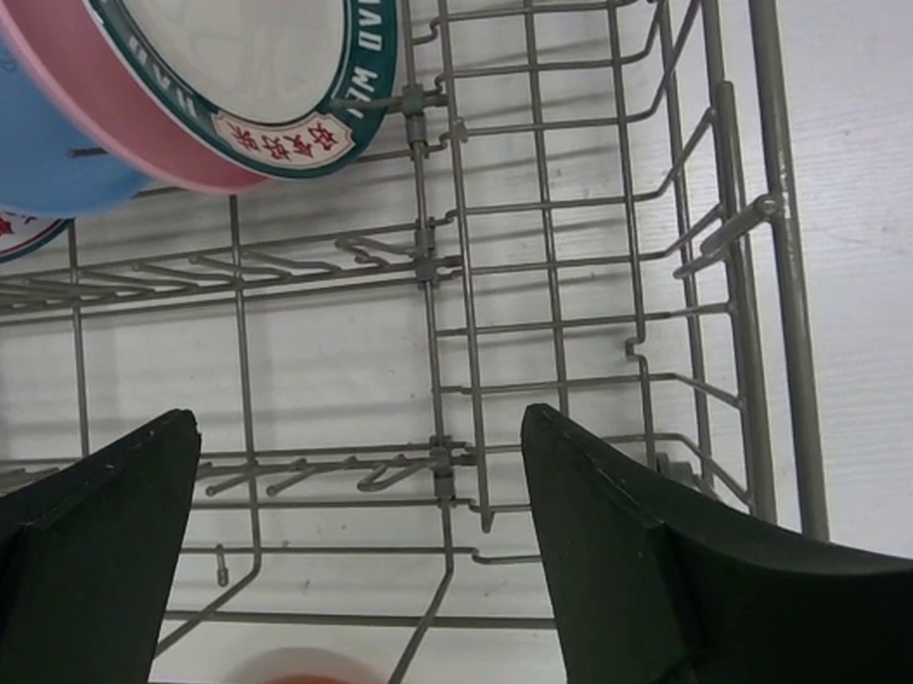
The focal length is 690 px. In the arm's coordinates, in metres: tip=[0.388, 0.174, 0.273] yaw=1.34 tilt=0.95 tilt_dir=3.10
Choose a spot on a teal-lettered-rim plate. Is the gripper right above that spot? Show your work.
Teal-lettered-rim plate: pixel (253, 19)
Where the gripper would land: (477, 390)
Error right in the picture: about -0.082 m
Error up in the picture: about 0.162 m
Picture right, in the arm's axes = (cos(yaw), sin(yaw)) = (cos(1.34), sin(1.34)) = (0.229, 0.973)
Picture up, in the arm's axes = (-sin(yaw), cos(yaw)) = (-0.973, 0.229)
Move = error right * picture right + error up * picture up = -0.082 * (0.229, 0.973) + 0.162 * (-0.973, 0.229) = (-0.176, -0.043) m
New position = tip + move = (0.388, 0.174) + (-0.176, -0.043) = (0.212, 0.131) m
Length of the move = sqrt((-0.176)^2 + (-0.043)^2) = 0.181 m
Lined up (within 0.02 m)? 0.181 >= 0.02, so no
